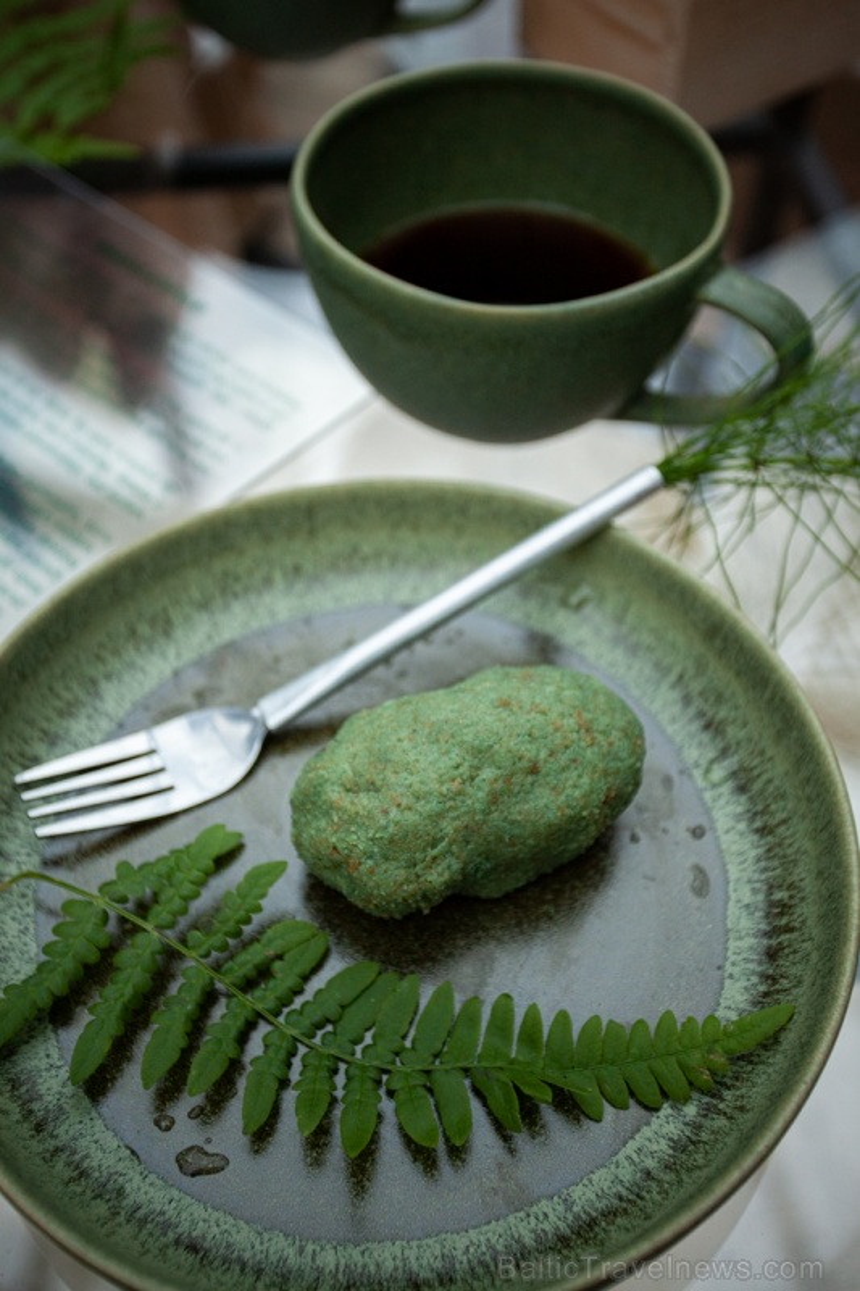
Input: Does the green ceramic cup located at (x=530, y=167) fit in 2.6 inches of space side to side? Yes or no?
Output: no
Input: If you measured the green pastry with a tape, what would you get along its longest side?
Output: about 3.0 inches
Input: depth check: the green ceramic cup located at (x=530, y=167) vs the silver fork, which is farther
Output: the green ceramic cup
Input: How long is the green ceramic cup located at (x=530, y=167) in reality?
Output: about 5.2 inches
